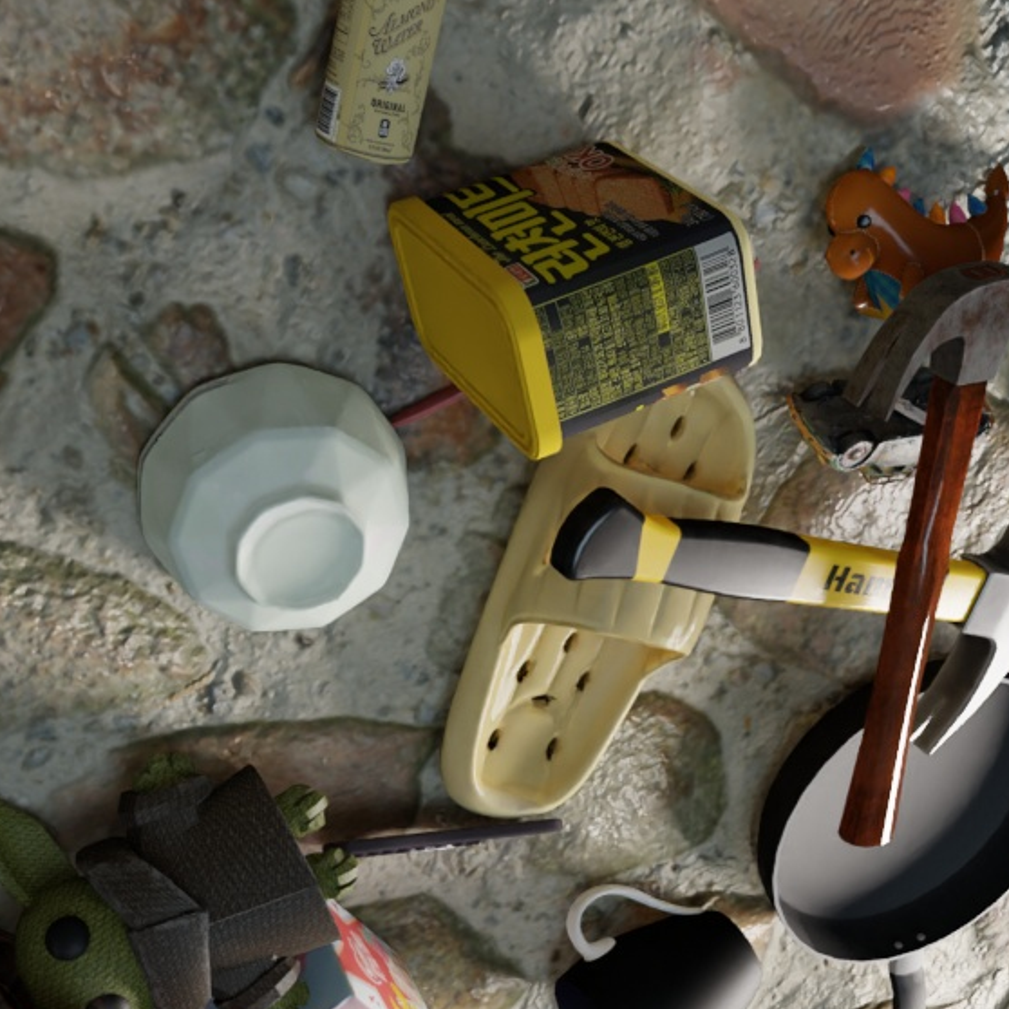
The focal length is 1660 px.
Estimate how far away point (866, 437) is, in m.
0.795
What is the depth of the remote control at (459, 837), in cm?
84.1
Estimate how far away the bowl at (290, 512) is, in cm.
69.5
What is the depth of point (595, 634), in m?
0.751
